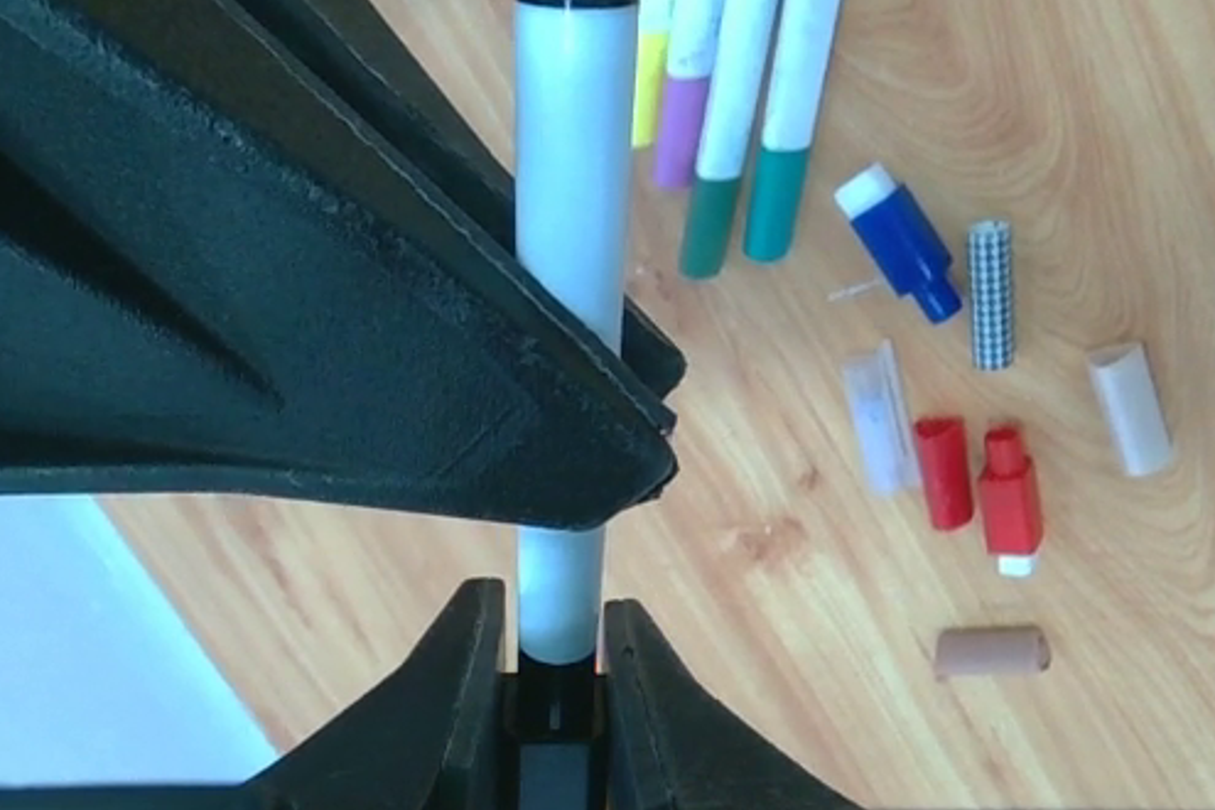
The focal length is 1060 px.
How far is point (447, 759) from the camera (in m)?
0.085
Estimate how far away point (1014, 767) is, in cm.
33.2
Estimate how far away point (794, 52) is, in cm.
24.7
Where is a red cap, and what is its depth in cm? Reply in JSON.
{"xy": [941, 430], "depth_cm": 28.0}
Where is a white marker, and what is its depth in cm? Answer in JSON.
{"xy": [580, 13], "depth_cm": 8.6}
